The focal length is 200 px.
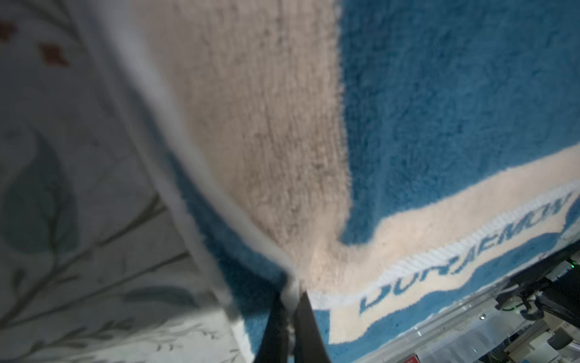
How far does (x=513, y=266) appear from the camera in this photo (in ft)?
0.738

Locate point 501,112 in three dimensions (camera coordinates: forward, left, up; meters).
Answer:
(0.067, -0.070, 0.021)

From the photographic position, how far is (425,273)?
133 millimetres

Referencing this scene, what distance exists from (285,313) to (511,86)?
0.339 feet

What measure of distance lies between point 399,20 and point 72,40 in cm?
6.7

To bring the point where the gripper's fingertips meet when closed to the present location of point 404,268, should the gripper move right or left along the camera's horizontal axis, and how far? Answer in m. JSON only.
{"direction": "right", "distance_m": 0.066}

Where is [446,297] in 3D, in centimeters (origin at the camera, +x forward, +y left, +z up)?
(18.7, -14.4, -9.9)

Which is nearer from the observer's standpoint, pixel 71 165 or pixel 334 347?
pixel 71 165

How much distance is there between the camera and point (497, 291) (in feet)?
0.904

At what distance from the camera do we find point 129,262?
6.2 centimetres

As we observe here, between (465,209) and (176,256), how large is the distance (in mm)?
127

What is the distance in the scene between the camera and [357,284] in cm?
10.8

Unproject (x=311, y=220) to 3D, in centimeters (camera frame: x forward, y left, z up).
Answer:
(7.6, -0.8, -1.4)

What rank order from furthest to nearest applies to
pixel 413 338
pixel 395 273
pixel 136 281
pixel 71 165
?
pixel 413 338 → pixel 395 273 → pixel 136 281 → pixel 71 165

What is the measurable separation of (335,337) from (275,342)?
9.7cm

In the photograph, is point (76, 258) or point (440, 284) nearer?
point (76, 258)

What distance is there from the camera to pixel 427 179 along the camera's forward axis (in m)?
0.073

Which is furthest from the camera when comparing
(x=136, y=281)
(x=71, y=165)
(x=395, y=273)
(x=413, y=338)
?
(x=413, y=338)

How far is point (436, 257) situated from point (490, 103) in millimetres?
91

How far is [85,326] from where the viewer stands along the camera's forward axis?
6.8cm

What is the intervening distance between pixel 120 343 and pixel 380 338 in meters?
0.189

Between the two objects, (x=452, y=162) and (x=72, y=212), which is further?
(x=452, y=162)

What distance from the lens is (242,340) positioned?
0.105m

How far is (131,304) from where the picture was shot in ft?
0.231

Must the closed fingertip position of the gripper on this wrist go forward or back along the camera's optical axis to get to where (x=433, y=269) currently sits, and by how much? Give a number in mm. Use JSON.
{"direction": "forward", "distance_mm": 38}

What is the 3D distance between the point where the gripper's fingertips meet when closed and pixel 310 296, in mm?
12

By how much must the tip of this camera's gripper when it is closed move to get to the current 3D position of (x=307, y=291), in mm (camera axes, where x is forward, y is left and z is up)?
(2, -9, 2)
